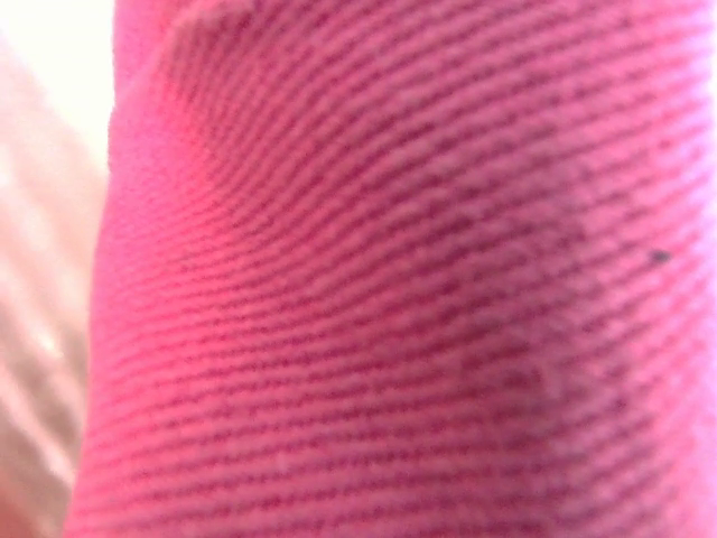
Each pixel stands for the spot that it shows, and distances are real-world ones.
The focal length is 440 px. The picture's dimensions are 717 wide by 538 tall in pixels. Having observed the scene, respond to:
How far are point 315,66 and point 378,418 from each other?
5.0cm

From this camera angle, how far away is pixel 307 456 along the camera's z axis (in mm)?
60

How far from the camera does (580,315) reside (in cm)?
5.5

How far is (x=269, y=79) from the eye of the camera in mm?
65

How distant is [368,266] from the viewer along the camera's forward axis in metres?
0.061

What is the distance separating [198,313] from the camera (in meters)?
0.068

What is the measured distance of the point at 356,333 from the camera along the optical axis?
2.48 inches

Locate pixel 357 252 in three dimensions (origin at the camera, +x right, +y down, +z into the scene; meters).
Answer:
(-0.001, -0.002, 0.062)

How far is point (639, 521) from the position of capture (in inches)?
2.08

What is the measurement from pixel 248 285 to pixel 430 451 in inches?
1.41

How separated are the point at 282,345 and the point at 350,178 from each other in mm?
26

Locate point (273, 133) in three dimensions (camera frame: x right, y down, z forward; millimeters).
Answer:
(-13, -20, 65)

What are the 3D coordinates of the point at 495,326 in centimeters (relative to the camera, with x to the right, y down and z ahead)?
(1.7, 0.7, 5.7)

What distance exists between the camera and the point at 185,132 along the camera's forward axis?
75mm

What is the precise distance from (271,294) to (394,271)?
0.78 inches

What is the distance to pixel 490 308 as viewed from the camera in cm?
5.7

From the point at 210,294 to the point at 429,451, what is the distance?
40mm

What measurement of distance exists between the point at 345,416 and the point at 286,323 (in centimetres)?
1.6
